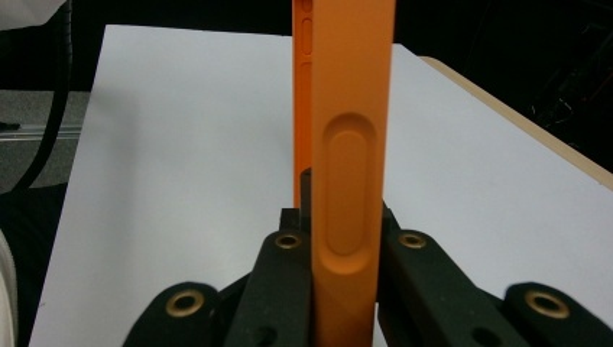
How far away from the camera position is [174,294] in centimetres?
6.1

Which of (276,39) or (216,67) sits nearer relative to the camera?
(216,67)

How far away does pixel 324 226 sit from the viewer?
0.061m

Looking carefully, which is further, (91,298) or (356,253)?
(91,298)

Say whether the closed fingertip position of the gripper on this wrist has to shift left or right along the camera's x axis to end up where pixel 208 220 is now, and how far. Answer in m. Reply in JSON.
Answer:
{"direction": "left", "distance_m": 0.075}

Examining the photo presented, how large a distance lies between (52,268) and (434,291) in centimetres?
19.9

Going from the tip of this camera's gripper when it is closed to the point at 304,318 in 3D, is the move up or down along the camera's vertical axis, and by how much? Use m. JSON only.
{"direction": "down", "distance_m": 0.018}

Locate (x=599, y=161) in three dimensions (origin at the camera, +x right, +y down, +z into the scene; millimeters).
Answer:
(1384, -54, 1471)

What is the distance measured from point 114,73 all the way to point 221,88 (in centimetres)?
11.5

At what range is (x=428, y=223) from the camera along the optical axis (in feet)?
0.814

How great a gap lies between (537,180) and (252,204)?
0.977 feet

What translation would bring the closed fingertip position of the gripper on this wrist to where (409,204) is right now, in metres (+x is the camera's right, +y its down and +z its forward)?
(0.078, 0.020, 0.149)

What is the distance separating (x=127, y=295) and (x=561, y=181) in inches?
16.00

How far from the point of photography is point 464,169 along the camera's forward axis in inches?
12.46

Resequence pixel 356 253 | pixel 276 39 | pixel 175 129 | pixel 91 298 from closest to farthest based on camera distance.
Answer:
pixel 356 253 < pixel 91 298 < pixel 175 129 < pixel 276 39

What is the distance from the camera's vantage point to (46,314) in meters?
0.153

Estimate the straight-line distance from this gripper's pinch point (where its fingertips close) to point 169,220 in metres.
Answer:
0.140

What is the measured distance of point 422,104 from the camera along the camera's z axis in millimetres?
416

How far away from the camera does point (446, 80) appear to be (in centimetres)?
50.4

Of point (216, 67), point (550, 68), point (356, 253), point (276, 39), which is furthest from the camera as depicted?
point (550, 68)

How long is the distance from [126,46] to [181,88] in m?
0.126

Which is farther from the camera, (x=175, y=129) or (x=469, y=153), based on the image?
(x=469, y=153)

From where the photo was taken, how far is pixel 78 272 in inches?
6.74

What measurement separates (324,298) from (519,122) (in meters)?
0.541

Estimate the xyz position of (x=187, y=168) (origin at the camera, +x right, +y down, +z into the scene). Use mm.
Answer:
(-94, -3, 247)

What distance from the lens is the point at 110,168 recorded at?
0.233 metres

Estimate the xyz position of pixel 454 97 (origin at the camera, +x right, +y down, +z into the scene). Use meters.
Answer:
(0.217, -0.109, 0.455)
